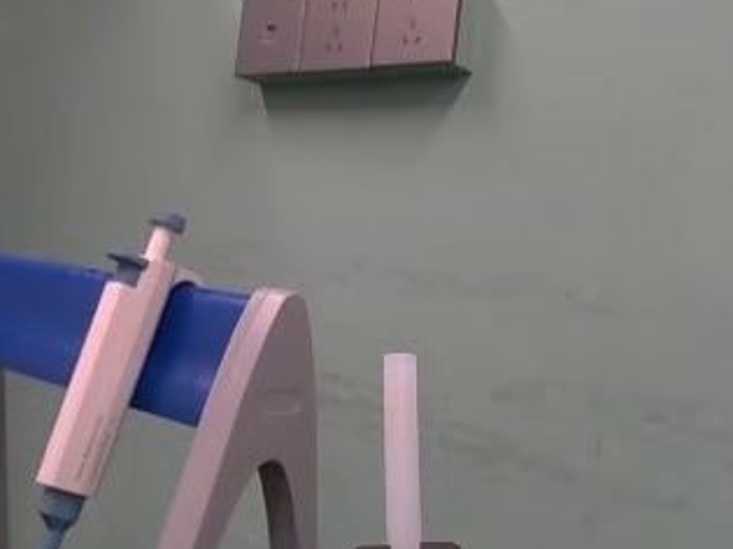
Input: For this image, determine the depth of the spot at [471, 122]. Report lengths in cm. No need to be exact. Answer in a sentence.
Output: It's 80 centimeters away.
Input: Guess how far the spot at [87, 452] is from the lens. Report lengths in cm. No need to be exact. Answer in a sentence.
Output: The spot at [87, 452] sits about 43 centimeters away.
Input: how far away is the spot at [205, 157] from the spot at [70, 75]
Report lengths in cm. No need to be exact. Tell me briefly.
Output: Straight line: 28 centimeters.
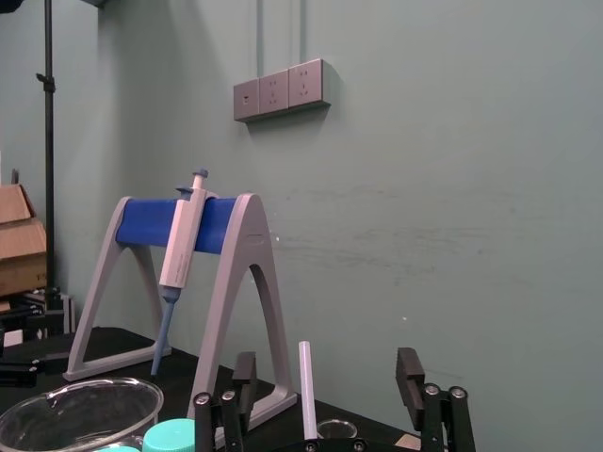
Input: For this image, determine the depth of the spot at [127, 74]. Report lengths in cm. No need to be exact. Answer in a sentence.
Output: It's 126 centimeters away.
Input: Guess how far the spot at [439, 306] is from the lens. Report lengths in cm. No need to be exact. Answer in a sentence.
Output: The spot at [439, 306] sits about 65 centimeters away.
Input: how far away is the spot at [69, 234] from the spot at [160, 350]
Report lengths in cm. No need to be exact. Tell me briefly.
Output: Straight line: 146 centimeters.
